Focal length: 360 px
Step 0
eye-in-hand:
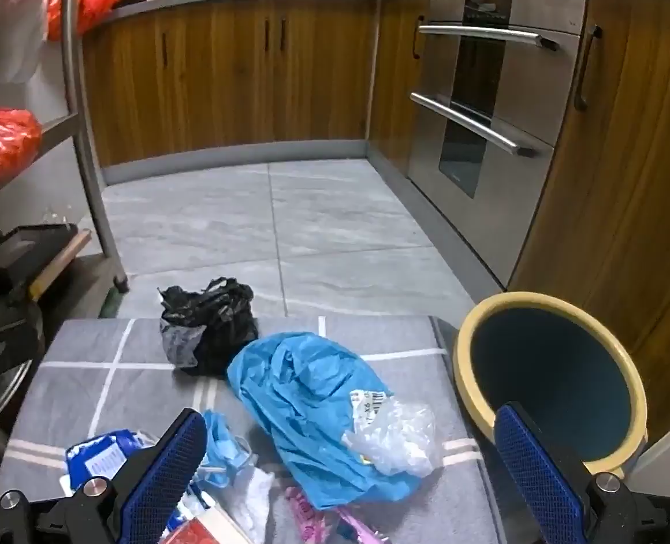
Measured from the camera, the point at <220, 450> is 23.7 cm away.
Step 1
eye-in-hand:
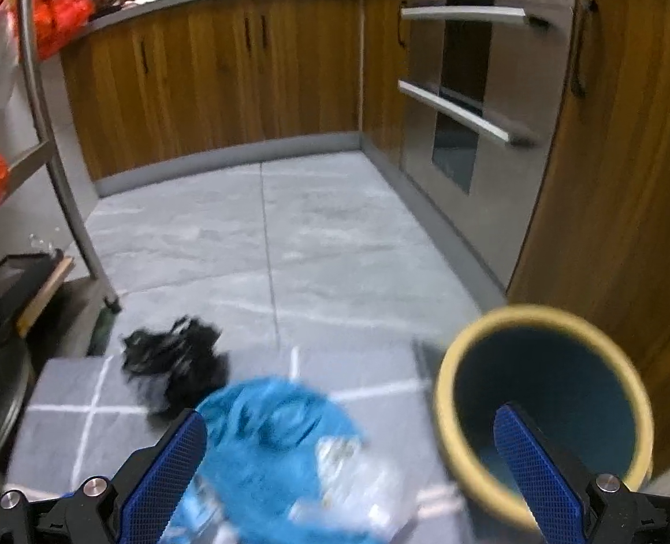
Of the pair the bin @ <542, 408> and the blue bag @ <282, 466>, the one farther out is the bin.
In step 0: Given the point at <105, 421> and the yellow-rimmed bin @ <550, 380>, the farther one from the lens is the yellow-rimmed bin @ <550, 380>.
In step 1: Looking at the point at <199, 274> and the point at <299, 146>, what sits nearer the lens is the point at <199, 274>.
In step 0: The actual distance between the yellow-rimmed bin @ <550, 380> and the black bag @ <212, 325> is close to 46.1 cm.
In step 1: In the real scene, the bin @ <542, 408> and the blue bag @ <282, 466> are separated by 37.4 cm, point to point.
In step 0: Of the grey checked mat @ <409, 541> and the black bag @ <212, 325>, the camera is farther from the black bag.
